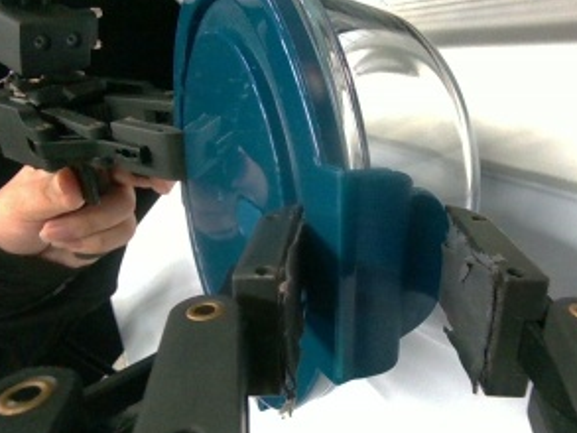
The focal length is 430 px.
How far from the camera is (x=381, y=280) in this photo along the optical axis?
87 mm

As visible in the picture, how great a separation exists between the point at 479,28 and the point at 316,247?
0.839ft

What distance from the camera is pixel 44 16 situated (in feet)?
0.797

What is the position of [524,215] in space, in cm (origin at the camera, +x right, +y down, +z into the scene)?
(11.3, 0.0, 19.5)

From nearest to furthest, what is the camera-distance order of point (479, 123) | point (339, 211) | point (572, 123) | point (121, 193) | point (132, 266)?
point (339, 211) < point (572, 123) < point (479, 123) < point (121, 193) < point (132, 266)

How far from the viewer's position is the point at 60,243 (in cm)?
28.5

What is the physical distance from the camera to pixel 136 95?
263mm

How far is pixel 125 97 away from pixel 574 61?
0.800ft

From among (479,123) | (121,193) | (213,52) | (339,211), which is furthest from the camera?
(121,193)

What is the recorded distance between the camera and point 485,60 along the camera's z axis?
252 millimetres

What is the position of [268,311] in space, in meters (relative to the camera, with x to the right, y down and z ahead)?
(-0.003, 0.015, 0.068)

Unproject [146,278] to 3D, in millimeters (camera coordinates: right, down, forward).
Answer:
(-149, 66, 469)

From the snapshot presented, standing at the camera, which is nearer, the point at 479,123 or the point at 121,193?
the point at 479,123

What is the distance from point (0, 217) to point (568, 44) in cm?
36.3

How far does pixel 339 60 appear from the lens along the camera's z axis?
8.8cm

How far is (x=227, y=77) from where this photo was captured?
0.138m

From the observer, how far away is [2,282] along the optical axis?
1.149 ft

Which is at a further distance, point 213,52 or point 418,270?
point 213,52

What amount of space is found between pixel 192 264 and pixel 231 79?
29.9 centimetres

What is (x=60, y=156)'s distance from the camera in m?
0.211

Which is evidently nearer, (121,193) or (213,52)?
(213,52)

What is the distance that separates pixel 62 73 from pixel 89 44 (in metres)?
0.025

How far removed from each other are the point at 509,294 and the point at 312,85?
5.3 cm
